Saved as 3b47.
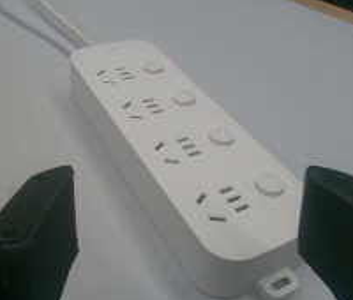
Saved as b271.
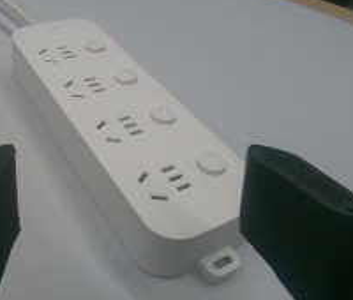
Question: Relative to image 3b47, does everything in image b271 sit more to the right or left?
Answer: left

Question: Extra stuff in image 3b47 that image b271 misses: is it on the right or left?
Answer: left

